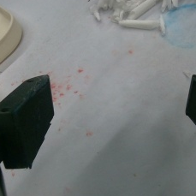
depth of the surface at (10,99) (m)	0.081
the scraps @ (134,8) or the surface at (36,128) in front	surface at (36,128)
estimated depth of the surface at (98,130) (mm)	131
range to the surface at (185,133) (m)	0.110
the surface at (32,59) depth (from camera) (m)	0.193
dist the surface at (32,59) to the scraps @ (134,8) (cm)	11.1
